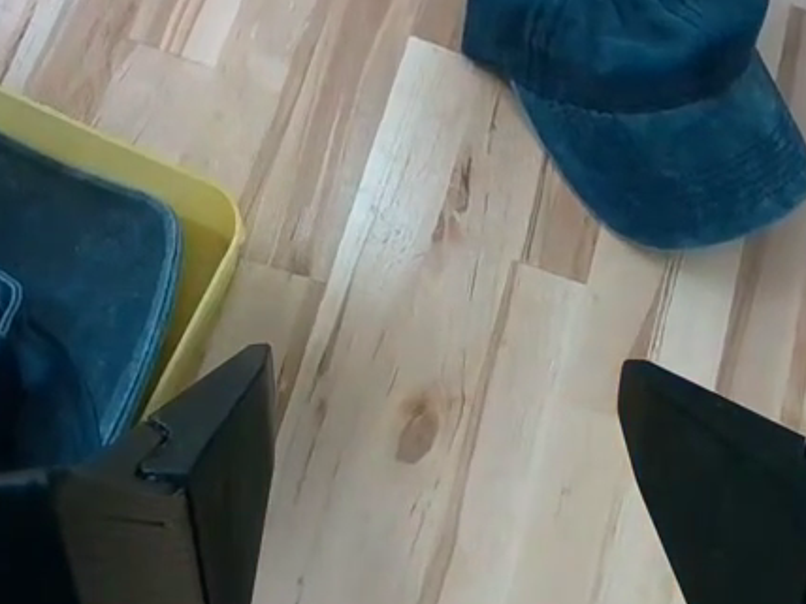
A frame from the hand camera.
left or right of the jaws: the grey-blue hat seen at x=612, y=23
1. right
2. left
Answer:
1.
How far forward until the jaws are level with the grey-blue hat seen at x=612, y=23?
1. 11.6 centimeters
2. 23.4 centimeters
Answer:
2.
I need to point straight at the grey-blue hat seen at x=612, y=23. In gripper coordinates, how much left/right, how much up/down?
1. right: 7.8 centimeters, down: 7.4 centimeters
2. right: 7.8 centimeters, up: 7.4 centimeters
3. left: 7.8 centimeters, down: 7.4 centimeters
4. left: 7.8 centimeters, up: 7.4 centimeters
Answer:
2.
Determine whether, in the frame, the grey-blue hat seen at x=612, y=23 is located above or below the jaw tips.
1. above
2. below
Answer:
1.
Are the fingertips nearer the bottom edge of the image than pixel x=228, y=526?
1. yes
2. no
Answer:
2.
